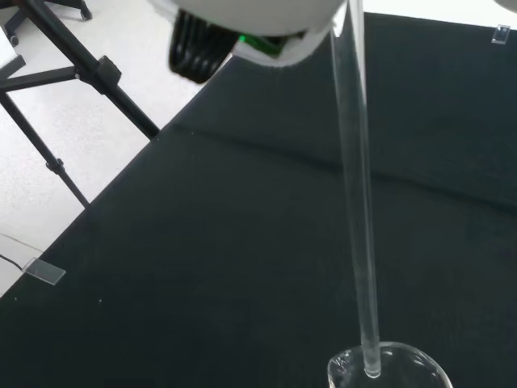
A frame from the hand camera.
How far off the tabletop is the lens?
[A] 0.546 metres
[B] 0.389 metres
B
